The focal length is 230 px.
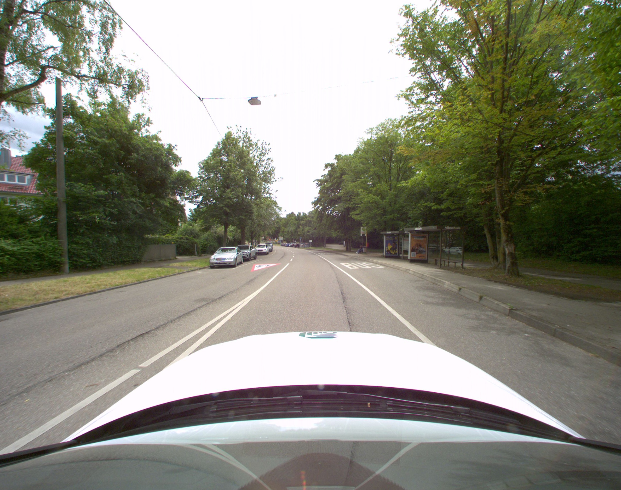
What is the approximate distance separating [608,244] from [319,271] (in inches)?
553

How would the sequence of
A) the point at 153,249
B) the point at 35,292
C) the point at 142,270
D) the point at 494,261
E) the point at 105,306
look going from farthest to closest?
1. the point at 153,249
2. the point at 142,270
3. the point at 494,261
4. the point at 35,292
5. the point at 105,306

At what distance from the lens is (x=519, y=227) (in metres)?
15.5

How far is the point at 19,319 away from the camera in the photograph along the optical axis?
17.1ft

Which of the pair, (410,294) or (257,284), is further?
(257,284)

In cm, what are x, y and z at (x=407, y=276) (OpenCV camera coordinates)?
(410, 142, 1026)

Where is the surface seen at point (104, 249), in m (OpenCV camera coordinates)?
(-12.09, 0.33, 13.37)

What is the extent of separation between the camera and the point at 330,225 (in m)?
42.8

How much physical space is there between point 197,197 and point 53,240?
38.8 ft

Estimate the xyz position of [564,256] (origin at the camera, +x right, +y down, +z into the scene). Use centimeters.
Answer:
(1424, 74, 1325)

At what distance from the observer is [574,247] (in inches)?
497

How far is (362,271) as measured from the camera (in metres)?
11.9

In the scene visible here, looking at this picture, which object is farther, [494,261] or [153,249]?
[153,249]

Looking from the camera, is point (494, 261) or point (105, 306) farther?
point (494, 261)

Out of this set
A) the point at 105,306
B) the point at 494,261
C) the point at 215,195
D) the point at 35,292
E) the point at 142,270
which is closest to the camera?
the point at 105,306

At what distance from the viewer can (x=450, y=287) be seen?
7.25m

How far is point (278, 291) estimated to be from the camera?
7.53 metres

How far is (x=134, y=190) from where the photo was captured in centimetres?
1387

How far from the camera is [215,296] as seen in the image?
7.07 metres

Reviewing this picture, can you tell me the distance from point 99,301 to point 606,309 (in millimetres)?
12911

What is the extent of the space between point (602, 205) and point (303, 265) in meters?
16.1

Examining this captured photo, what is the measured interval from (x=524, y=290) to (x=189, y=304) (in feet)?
32.4

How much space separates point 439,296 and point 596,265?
38.9 feet
